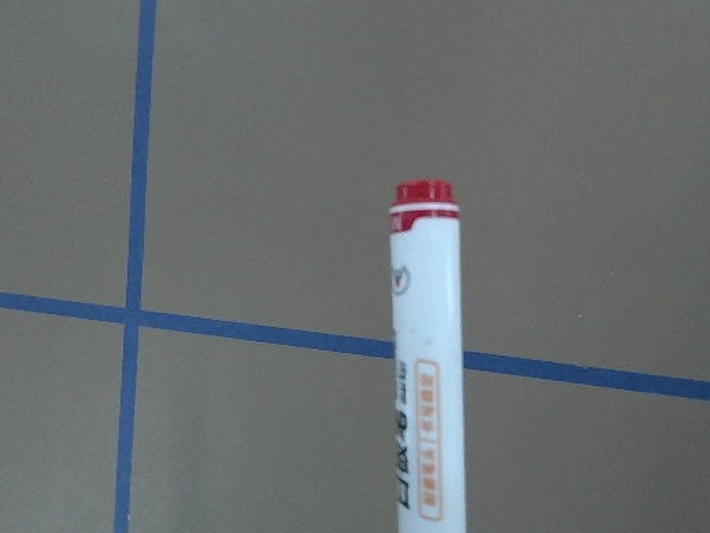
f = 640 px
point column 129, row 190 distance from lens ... 0.394 meters
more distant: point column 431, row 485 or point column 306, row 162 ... point column 306, row 162
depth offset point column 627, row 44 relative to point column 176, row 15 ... -0.057 meters
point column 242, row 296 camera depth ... 0.382 meters
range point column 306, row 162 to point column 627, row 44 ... 0.180 meters
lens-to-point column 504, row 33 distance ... 0.337 meters
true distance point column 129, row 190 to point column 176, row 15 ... 0.105 meters
